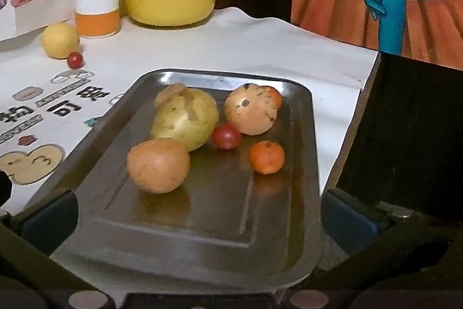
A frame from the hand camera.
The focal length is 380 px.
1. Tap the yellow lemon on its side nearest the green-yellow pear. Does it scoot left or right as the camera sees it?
Left
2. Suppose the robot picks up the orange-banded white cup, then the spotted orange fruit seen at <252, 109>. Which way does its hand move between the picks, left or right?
Right
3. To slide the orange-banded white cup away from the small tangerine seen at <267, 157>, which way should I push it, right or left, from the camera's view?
Left
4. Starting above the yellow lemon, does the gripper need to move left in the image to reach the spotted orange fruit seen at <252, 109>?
No
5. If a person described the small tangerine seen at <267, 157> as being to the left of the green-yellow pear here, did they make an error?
Yes
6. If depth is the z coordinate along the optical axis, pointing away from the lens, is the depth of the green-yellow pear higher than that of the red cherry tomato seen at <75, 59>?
No
